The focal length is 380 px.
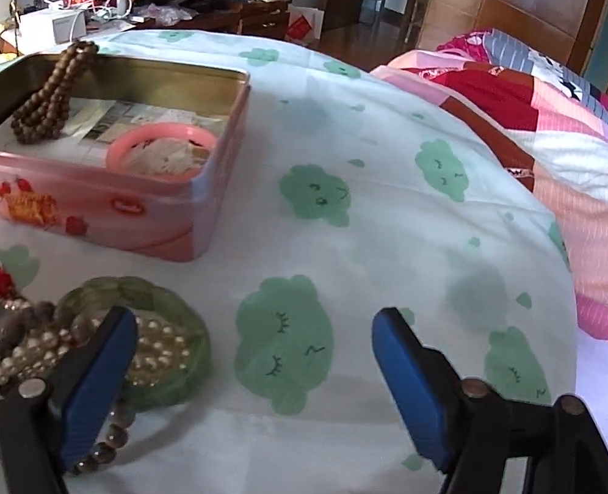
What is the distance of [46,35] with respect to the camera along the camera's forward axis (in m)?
0.79

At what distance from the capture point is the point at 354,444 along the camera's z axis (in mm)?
130

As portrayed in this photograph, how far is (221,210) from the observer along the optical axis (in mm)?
210

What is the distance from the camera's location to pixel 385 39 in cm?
336.3

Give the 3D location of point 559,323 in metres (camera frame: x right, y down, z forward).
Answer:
(0.164, 0.051, 0.194)

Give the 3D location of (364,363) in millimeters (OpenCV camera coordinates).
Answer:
(28, 51, 159)

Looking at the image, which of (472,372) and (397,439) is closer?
(397,439)

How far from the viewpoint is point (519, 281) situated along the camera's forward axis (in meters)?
0.21

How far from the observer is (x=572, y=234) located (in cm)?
39.4

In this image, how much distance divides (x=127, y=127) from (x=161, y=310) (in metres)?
0.18

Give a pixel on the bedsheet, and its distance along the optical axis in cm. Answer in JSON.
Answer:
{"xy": [384, 225], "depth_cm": 22.7}

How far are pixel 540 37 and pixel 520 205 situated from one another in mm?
2857

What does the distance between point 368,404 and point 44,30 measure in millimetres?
1230

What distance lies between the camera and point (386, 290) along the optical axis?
0.19 metres

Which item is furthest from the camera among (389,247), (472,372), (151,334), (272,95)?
(272,95)

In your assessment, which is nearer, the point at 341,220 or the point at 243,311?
the point at 243,311

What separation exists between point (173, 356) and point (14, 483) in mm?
89

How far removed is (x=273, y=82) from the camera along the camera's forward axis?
34.4 centimetres
